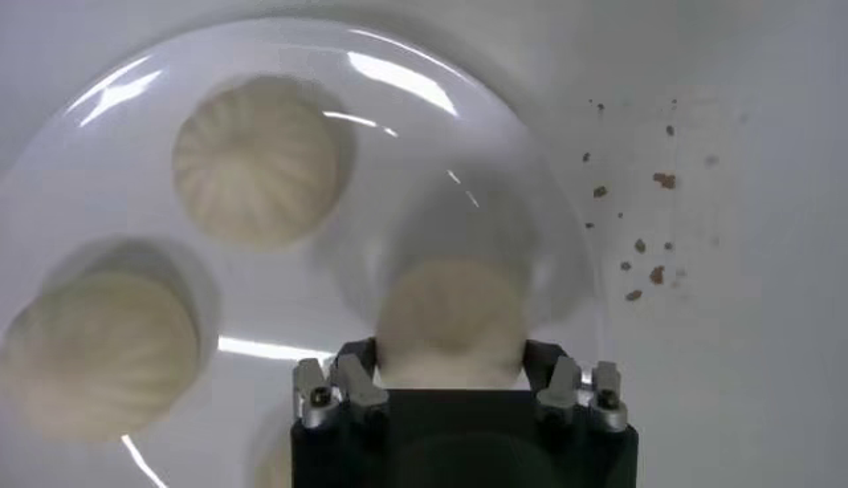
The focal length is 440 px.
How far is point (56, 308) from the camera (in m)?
0.196
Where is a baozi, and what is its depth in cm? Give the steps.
Position in the image: (98, 352)
Opposite edges: (66, 286), (130, 431)
Size in pixels = √((130 - 66)² + (431 - 286)²) = 158 px
True size ≈ 7.5 cm
Depth = focal length × true size / size in pixels = 440 × 7.5 / 158 = 20.9 cm
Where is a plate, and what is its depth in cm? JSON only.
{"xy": [452, 192], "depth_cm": 24.3}
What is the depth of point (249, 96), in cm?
21.1
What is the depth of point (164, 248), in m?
0.236
